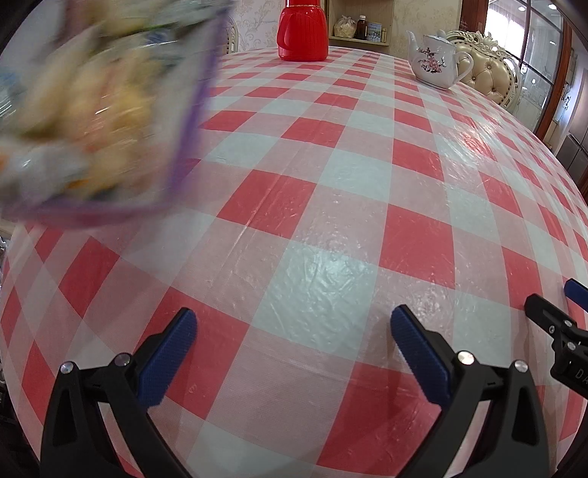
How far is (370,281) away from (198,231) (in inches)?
4.50

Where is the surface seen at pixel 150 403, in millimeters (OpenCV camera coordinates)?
(-48, 54, 52)

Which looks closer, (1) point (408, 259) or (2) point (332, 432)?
(2) point (332, 432)

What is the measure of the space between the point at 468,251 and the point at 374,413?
0.13 meters

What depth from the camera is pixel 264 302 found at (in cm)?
12.0

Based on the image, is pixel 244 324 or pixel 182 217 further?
pixel 182 217

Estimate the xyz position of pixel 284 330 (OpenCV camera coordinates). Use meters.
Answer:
(-0.005, 0.046, 0.111)

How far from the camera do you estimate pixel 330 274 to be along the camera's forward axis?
0.427 feet

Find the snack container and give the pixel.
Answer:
(93, 107)

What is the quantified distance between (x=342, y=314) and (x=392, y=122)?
0.836 feet

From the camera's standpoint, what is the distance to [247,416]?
8.4cm

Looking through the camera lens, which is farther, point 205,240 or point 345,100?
point 345,100

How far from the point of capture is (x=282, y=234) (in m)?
0.15

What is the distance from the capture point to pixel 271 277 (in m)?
0.13

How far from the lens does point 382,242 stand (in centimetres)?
14.3

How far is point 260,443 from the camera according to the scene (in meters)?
0.08

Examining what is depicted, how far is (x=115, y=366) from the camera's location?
0.177ft

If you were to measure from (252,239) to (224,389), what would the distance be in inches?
3.53
